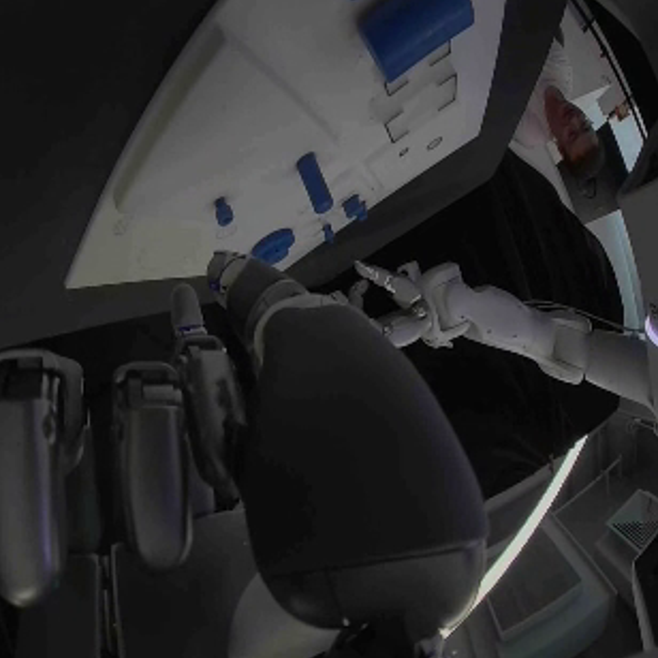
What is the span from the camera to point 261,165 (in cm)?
18.7

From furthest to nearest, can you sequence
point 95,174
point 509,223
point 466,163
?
1. point 509,223
2. point 466,163
3. point 95,174

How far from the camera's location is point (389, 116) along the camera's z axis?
8.10 inches

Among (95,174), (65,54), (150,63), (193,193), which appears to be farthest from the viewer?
(193,193)

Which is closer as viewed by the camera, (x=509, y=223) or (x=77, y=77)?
(x=77, y=77)

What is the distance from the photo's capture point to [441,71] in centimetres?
18.2

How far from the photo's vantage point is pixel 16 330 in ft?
0.533

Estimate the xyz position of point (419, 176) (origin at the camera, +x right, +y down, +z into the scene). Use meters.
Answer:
(0.152, -0.193, 0.437)

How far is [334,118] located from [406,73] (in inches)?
2.45

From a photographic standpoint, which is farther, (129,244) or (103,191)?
(129,244)

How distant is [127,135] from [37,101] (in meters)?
0.054

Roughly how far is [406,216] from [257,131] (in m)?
0.559

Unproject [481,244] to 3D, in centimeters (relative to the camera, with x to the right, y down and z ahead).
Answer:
(72.9, -31.1, 127.1)

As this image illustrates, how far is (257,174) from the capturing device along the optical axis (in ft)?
0.635

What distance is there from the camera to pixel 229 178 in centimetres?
17.8

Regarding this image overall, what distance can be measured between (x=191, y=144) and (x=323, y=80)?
0.093 metres

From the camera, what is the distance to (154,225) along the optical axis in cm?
18.9

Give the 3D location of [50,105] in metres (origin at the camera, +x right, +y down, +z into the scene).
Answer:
(-0.118, -0.085, 0.072)

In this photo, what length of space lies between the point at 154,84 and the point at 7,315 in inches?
8.38

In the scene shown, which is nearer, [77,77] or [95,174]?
[77,77]

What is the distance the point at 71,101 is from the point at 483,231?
1.510m

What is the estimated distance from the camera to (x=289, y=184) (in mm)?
238

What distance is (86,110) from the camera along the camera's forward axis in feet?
0.290
